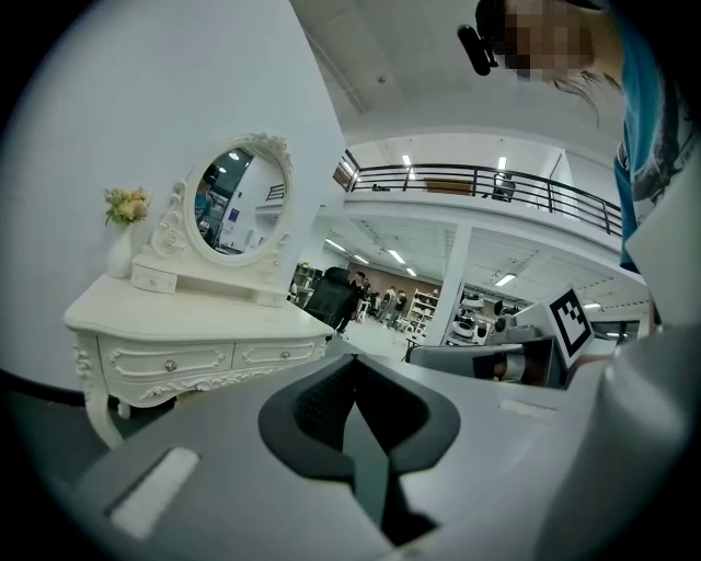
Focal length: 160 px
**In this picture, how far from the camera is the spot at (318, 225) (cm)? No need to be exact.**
432

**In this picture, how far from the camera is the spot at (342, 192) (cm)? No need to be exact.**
329

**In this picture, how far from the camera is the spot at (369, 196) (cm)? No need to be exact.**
299

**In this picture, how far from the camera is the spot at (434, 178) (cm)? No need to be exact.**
266

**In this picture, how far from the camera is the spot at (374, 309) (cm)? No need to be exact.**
530

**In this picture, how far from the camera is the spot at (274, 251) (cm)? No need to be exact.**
87

